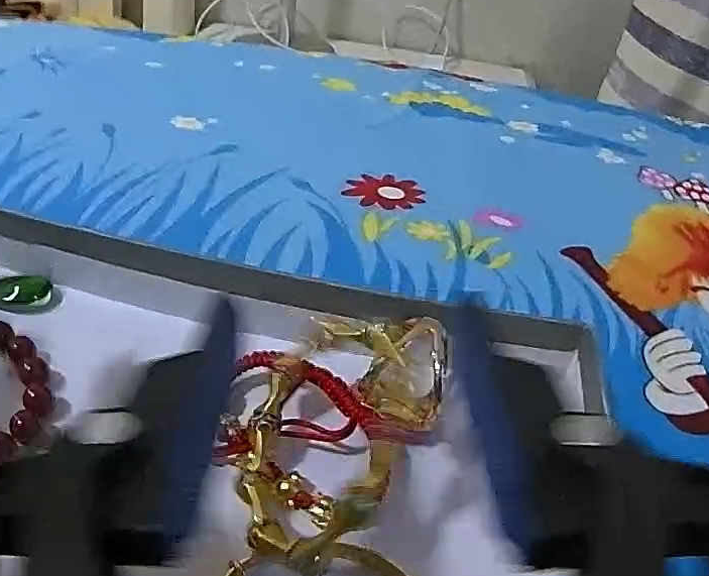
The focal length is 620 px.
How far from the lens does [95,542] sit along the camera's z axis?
0.06 m

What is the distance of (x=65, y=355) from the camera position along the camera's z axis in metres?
0.21

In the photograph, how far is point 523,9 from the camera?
81.8 centimetres

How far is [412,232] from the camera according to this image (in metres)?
0.29

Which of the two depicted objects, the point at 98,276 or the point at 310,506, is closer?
the point at 310,506

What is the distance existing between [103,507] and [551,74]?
36.87 inches

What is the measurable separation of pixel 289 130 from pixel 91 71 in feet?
0.50

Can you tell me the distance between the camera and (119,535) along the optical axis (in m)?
0.07

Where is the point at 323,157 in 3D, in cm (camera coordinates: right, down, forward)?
(-1.7, -7.1, 33.6)

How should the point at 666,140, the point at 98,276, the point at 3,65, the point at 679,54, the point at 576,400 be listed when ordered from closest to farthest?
the point at 576,400 < the point at 98,276 < the point at 3,65 < the point at 666,140 < the point at 679,54

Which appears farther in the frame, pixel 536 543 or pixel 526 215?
pixel 526 215

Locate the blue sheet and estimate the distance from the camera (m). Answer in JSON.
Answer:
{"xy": [442, 139], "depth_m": 0.366}

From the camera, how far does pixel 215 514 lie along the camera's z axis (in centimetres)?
17.5

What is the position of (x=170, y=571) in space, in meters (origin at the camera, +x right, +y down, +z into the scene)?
(-0.050, 0.083, 0.159)

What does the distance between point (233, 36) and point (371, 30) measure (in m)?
0.21

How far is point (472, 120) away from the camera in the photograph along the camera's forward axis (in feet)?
1.27

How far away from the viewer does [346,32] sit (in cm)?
88.3

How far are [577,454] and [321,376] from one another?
12.3 cm
